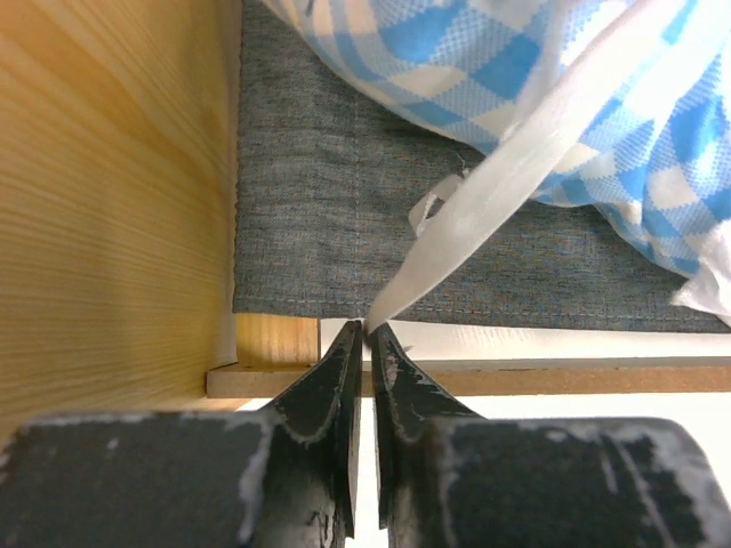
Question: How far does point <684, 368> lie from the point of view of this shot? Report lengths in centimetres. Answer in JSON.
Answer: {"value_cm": 15.5}

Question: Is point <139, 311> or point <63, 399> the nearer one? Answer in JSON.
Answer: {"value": "point <63, 399>"}

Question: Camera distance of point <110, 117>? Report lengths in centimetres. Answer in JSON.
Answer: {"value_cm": 10.2}

